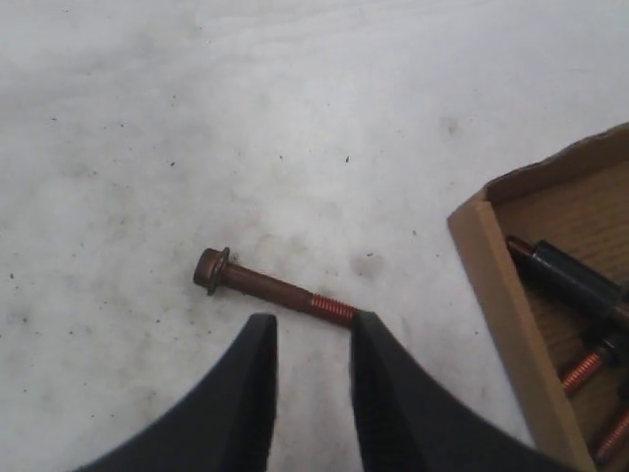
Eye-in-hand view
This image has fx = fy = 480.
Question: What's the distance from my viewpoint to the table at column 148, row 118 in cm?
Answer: 21 cm

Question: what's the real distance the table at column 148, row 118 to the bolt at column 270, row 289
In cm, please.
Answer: 9 cm

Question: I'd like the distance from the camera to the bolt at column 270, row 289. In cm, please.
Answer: 19 cm

